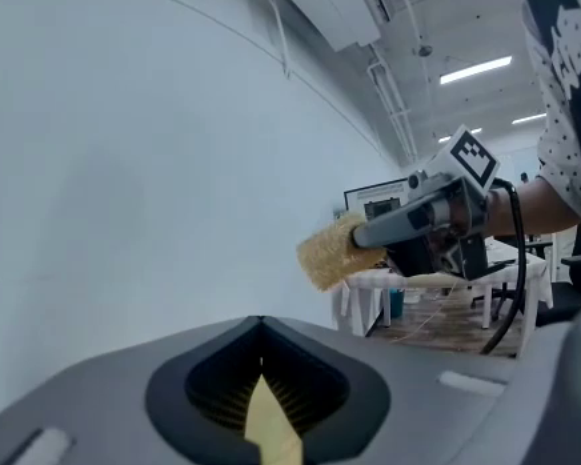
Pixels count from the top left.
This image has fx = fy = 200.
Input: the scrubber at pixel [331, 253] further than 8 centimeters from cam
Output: Yes
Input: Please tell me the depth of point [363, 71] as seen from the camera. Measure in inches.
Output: Roughly 93.3 inches
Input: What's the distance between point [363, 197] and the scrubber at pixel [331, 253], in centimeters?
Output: Roughly 105.2 centimeters
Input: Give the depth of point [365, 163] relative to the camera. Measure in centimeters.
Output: Roughly 212.9 centimeters
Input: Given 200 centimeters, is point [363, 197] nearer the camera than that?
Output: Yes
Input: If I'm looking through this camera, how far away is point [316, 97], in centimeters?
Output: Roughly 137.8 centimeters
